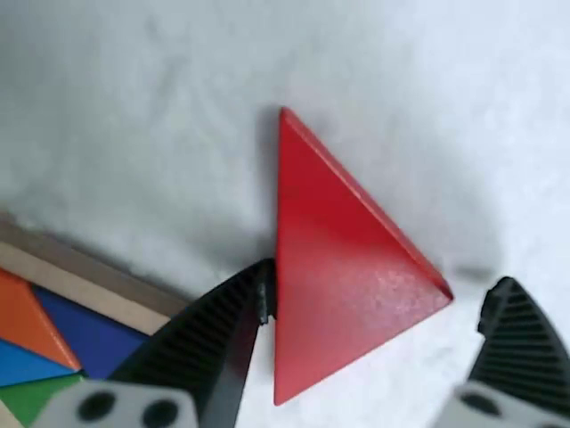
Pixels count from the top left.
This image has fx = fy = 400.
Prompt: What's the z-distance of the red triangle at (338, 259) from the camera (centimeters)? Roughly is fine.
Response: 11 centimeters

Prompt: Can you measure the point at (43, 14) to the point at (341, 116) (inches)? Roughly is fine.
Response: 3 inches

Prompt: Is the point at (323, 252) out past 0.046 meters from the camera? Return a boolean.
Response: true

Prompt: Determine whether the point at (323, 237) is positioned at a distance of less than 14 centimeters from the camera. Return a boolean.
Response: true

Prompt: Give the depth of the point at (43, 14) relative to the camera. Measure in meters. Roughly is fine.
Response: 0.09 meters

